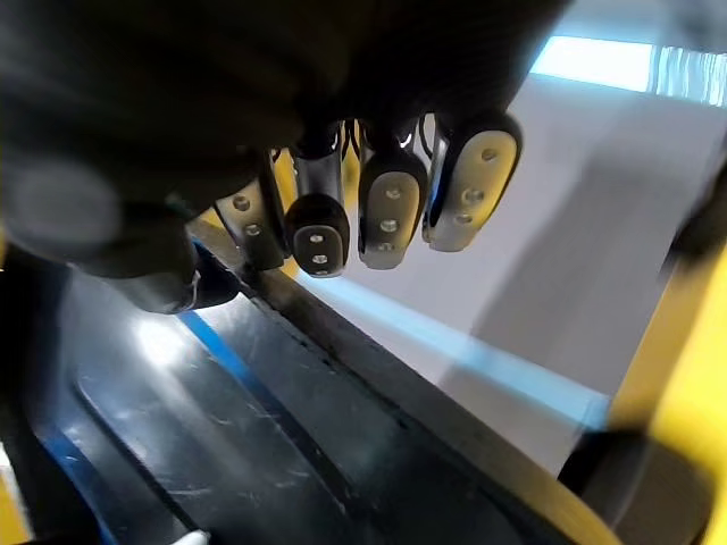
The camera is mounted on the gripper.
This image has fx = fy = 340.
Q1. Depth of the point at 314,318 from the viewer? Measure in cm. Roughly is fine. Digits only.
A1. 11

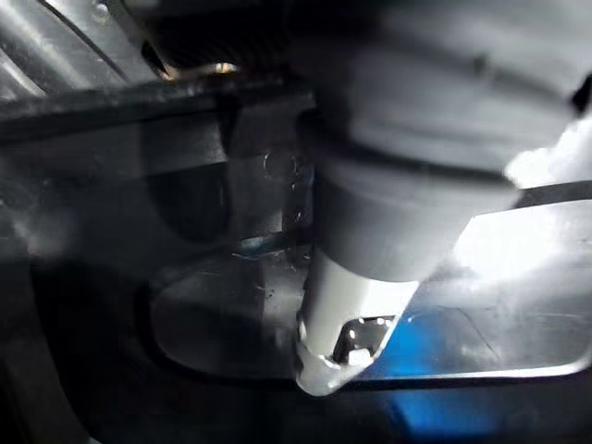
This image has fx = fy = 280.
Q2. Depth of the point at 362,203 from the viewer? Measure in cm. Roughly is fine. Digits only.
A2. 6

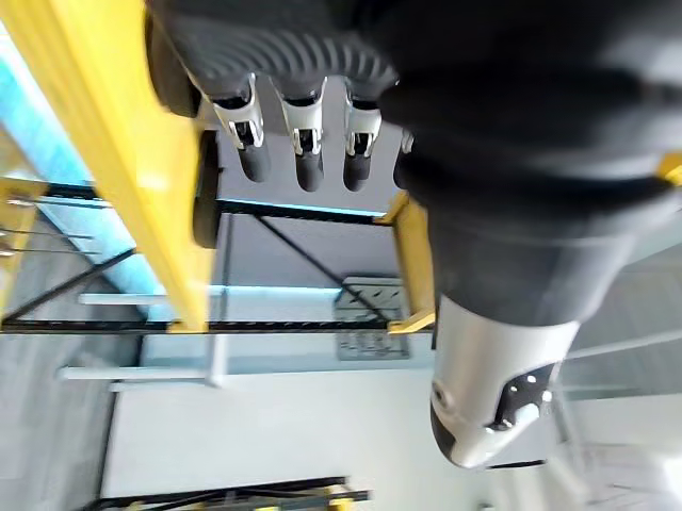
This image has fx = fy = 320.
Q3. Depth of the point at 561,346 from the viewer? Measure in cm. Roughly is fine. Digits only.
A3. 14

